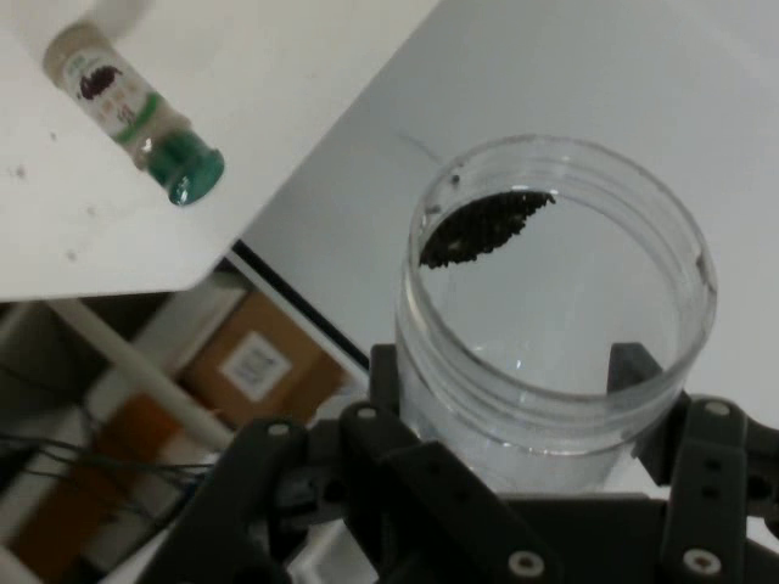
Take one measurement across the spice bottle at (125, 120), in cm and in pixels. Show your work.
Real size ≈ 3.3 cm
Edge pixels: (110, 136), (155, 91)
Size in the image = √((155 − 110)² + (136 − 91)²) = 64 px
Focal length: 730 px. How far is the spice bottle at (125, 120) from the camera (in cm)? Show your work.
Distance from the camera = focal length × real size ÷ size in the image = 730 × 3.3 ÷ 64 = 37.6 cm
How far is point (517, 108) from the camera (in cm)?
103.7
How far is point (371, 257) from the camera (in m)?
1.111
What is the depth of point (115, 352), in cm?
119.3
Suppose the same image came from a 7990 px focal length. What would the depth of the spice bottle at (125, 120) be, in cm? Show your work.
Distance from the camera = focal length × real size ÷ size in the image = 7990 × 3.3 ÷ 64 = 412.0 cm
